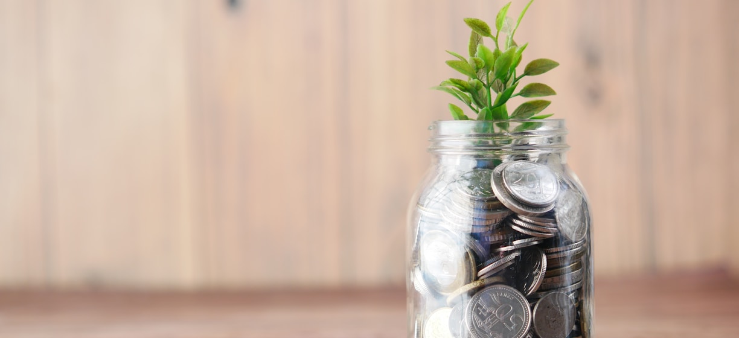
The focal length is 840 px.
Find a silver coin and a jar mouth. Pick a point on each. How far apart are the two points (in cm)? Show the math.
Silver coin: at (511, 199), depth ≈ 34.4 cm
Jar mouth: at (498, 136), depth ≈ 36.5 cm
Difference across the image ≈ 2.7 cm
Depth difference = 36.5 - 34.4 = 2.1 cm
Straight-line distance = √(difference across the image² + depth difference²) = √(2.7² + 2.1²) = 3.4 cm
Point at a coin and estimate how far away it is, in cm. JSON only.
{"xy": [445, 261], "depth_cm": 35.9}
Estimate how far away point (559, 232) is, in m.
0.353
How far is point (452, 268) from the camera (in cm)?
35.6
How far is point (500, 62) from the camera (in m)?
0.361
